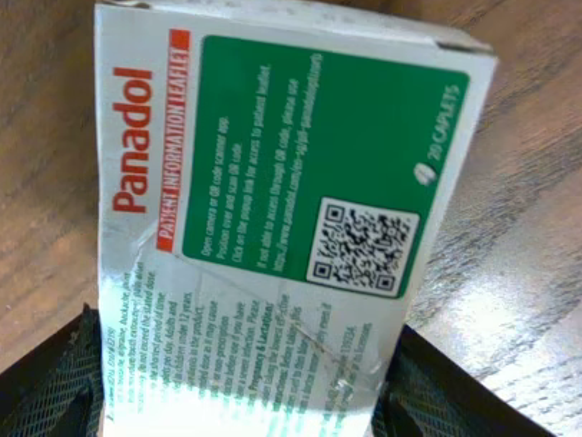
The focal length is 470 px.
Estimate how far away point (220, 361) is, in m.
0.075
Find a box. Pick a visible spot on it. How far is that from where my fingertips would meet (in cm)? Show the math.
Where the fingertips would meet: at (235, 348), depth ≈ 9.5 cm
Box: at (290, 108), depth ≈ 5.9 cm
Forward = object depth − fingertip depth = 5.9 − 9.5 = -3.6 cm
Right of the fingertips ≈ 0.7 cm
Down from the fingertips ≈ -4.4 cm
Total distance = √(forward² + right² + down²) = √((-3.6)² + 0.7² + (-4.4)²) = 5.7 cm
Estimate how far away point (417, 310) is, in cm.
10.1
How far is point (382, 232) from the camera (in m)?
0.064
